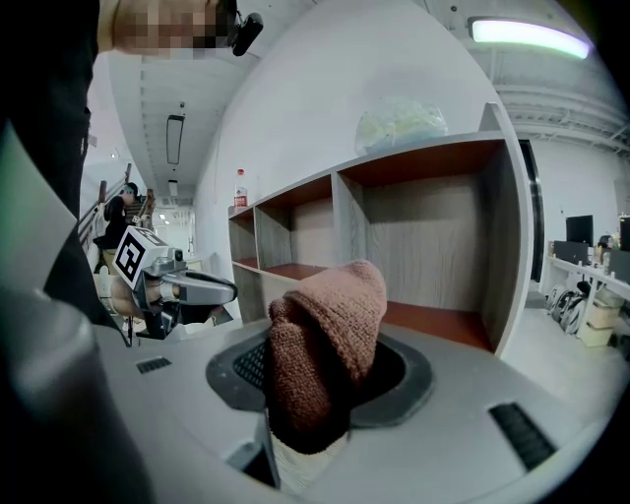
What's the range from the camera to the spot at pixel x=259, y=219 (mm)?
462 mm

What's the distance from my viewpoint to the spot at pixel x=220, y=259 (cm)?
131 cm

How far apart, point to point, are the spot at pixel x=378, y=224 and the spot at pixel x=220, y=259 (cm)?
147 cm

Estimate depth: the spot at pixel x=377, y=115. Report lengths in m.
0.18 m

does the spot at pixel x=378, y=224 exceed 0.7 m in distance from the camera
no

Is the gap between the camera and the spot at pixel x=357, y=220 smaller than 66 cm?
yes

